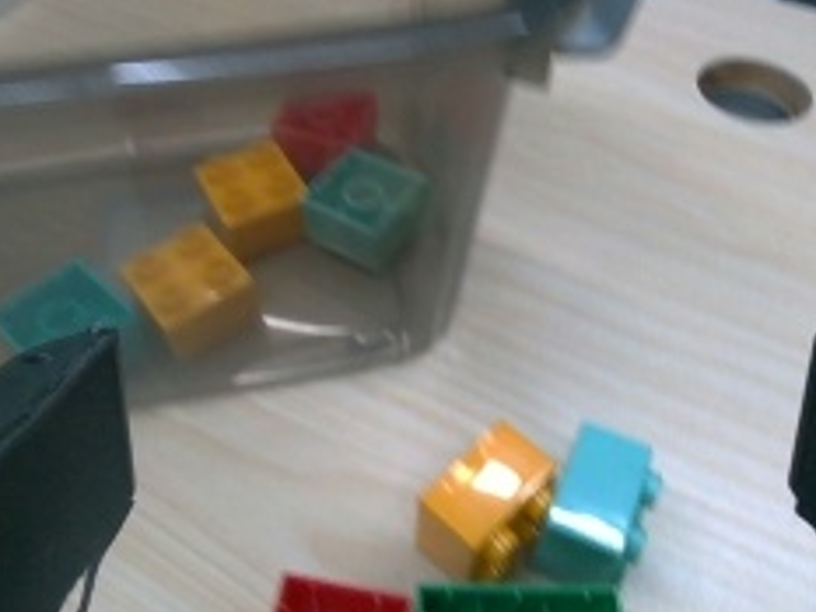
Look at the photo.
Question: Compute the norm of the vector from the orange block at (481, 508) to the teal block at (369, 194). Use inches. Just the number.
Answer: 3.2

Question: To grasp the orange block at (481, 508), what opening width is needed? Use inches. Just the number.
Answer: 1.5

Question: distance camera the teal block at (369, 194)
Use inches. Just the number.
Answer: 6.9

